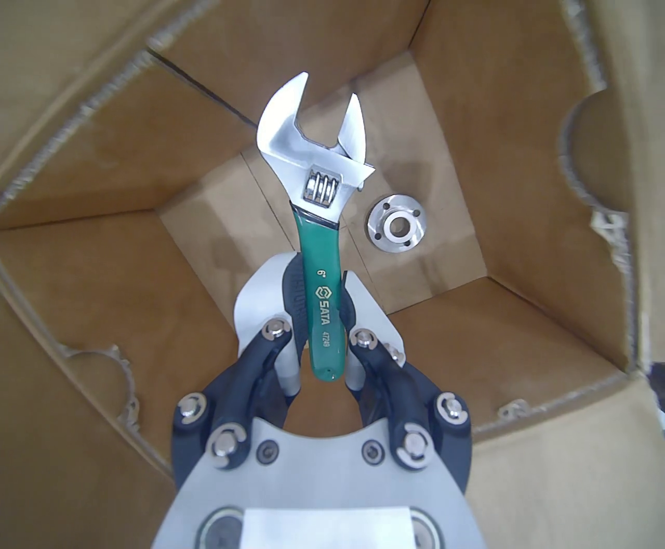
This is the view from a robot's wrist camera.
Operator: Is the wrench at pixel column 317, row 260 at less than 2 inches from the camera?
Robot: No.
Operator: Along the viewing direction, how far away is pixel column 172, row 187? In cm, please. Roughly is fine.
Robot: Roughly 24 centimetres.
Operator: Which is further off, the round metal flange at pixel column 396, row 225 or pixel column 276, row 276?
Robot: The round metal flange at pixel column 396, row 225 is the farther one.
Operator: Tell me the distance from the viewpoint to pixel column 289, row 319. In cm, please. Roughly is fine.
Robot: Looks like 9 centimetres.
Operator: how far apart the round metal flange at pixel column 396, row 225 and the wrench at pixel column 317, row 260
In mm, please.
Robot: Roughly 160 millimetres in a straight line.
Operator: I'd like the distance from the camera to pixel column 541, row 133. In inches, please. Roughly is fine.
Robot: I'd say 5 inches.
